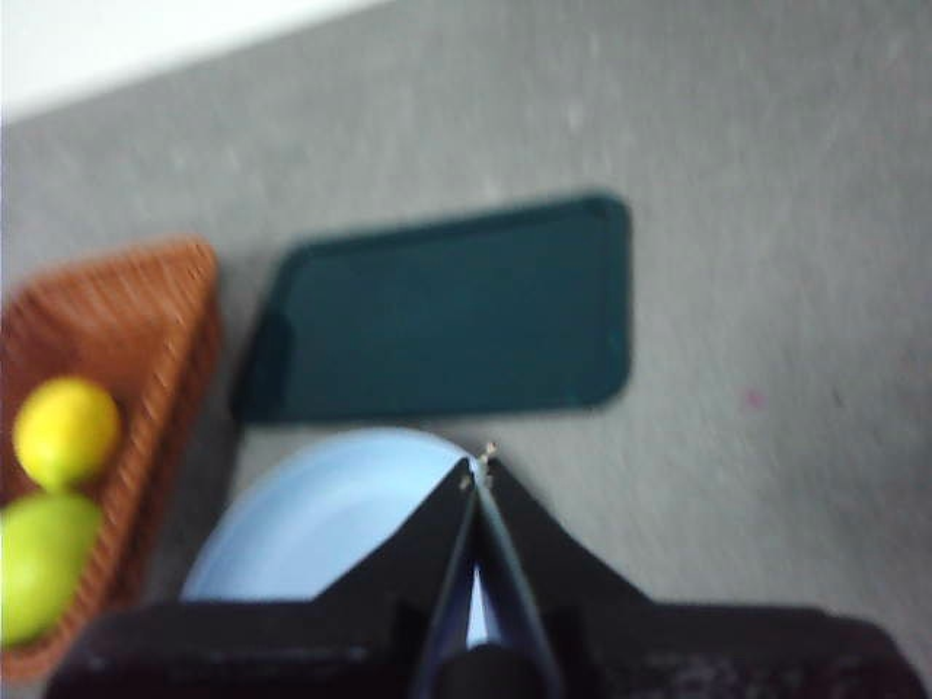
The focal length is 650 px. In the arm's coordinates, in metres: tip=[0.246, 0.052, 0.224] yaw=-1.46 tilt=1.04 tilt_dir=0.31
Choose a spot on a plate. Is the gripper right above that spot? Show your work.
Plate: at (322, 526)
Where the gripper would land: (626, 692)
Offset right in the picture ~ -0.160 m
Offset up in the picture ~ 0.090 m
Picture right, in the arm's axes = (cos(yaw), sin(yaw)) = (cos(-1.46), sin(-1.46)) = (0.111, -0.994)
Picture up, in the arm's axes = (-sin(yaw), cos(yaw)) = (0.994, 0.111)
Move = offset right * picture right + offset up * picture up = -0.160 * (0.111, -0.994) + 0.090 * (0.994, 0.111) = (0.072, 0.169) m
Target = tip + move = (0.246, 0.052) + (0.072, 0.169) = (0.318, 0.221) m
Length of the move = sqrt(0.072**2 + 0.169**2) = 0.184 m
Lined up (within 0.02 m)? 0.184 >= 0.02, so no
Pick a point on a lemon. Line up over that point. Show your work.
Lemon: at (66, 431)
Where the gripper would land: (626, 692)
Offset right in the picture ~ -0.310 m
Offset up in the picture ~ 0.144 m
Picture right, in the arm's axes = (cos(yaw), sin(yaw)) = (cos(-1.46), sin(-1.46)) = (0.111, -0.994)
Picture up, in the arm's axes = (-sin(yaw), cos(yaw)) = (0.994, 0.111)
Move = offset right * picture right + offset up * picture up = -0.310 * (0.111, -0.994) + 0.144 * (0.994, 0.111) = (0.109, 0.324) m
Target = tip + move = (0.246, 0.052) + (0.109, 0.324) = (0.355, 0.376) m
Length of the move = sqrt(0.109**2 + 0.324**2) = 0.342 m
Lined up before the move (within 0.02 m)? 0.342 >= 0.02, so no
